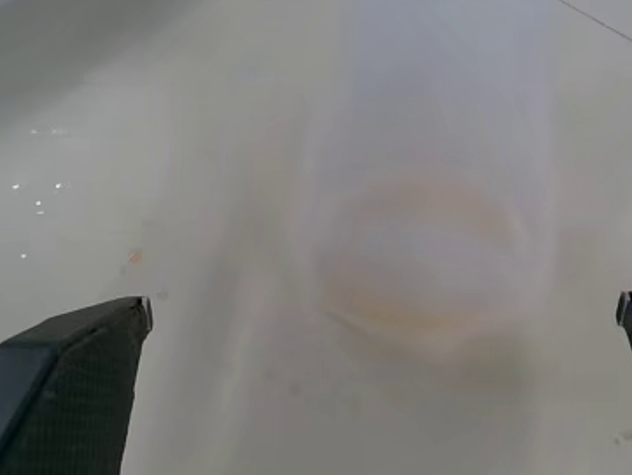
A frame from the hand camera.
Input: What depth would a depth sensor at the camera report for the spot at pixel column 237, row 405, in centimeters? Leave out the unit.
Output: 20.2
Input: How far into the scene is the spot at pixel column 170, row 288, counting from the camera, in centimeters? Leave out the unit.
Output: 23.8
Input: Measure how far the spot at pixel column 105, row 356 and the spot at pixel column 216, row 381 are from each other. In centimeters, please. Leave out the unit.
Output: 12.6
Input: Based on this photo, what's the distance between the spot at pixel column 86, row 365 and the spot at pixel column 499, row 374, in centimeters? Leave out the unit.
Output: 15.1
